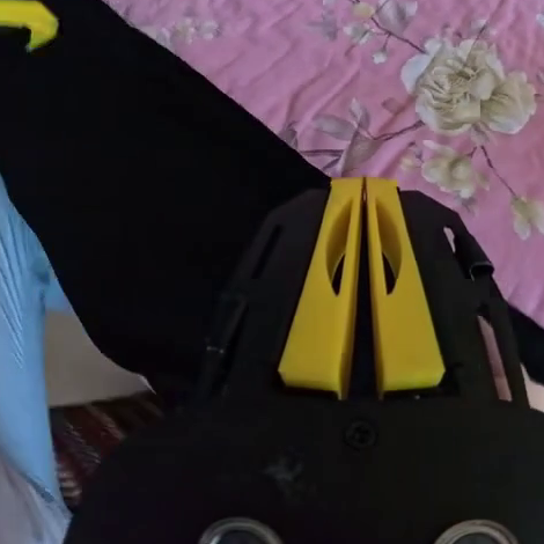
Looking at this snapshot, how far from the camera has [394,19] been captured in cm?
31.6

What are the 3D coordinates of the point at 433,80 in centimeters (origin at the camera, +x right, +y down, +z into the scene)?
(18.3, -21.9, 29.7)

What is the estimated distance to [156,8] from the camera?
1.183 ft

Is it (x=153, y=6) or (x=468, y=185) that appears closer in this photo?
(x=468, y=185)

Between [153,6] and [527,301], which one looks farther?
[153,6]

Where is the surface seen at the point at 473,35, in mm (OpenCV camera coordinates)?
(260, -307, 290)

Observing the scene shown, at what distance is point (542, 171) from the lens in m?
0.251

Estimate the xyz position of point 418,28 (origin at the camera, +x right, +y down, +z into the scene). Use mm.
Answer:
(180, -314, 309)

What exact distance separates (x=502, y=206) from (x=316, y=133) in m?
0.201

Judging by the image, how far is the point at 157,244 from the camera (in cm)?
28.8

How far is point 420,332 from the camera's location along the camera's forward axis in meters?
0.066

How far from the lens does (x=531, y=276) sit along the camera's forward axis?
237mm

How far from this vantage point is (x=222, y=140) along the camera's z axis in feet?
0.971

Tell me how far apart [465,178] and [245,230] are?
213 millimetres

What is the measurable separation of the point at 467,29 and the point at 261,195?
0.365 m

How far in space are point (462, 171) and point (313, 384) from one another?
0.289m

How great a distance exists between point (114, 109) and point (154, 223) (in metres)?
0.149

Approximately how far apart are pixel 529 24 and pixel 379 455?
1.870 ft

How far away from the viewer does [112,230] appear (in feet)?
0.973

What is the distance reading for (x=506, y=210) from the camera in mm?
250
